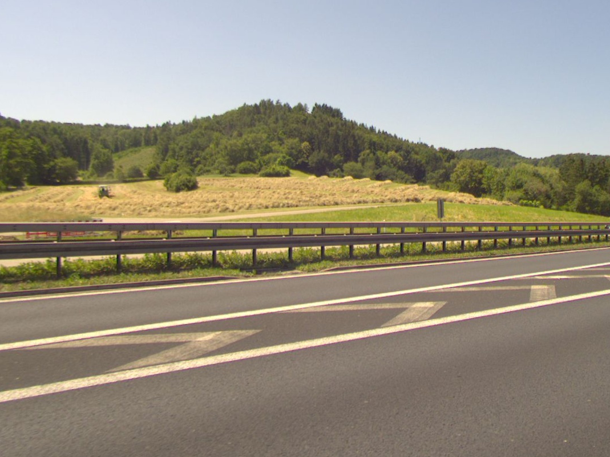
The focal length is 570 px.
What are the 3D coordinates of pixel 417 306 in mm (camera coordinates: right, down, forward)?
(1918, 1260, 9495)

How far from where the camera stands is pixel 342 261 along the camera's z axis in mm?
17388

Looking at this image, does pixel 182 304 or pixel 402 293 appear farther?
pixel 402 293

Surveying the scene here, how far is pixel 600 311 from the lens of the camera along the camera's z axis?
8.87 m

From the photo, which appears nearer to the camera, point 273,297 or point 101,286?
point 273,297

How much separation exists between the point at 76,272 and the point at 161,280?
1.80 m

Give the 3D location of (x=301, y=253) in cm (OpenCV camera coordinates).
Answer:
(-9, 78, 1811)

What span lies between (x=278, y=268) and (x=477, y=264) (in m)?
6.42

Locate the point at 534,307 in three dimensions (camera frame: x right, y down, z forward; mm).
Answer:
(3895, 1286, 9418)

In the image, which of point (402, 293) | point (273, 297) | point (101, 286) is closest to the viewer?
point (273, 297)

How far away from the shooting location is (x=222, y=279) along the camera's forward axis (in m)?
13.9

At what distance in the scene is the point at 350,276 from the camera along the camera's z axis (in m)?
14.3

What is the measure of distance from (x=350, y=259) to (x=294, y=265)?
2.14m

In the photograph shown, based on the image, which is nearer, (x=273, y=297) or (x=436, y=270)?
(x=273, y=297)

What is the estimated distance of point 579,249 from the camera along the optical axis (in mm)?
25881

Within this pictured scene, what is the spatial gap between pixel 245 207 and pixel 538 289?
46.3 m

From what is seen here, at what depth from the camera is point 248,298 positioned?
1036 centimetres

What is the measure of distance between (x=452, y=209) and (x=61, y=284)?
1896 inches

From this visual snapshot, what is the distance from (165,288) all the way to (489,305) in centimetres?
646

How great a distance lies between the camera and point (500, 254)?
2251 centimetres

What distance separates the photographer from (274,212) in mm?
49279

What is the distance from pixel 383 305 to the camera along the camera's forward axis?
9.61m

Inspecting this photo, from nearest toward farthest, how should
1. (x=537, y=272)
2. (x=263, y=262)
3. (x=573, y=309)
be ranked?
1. (x=573, y=309)
2. (x=537, y=272)
3. (x=263, y=262)
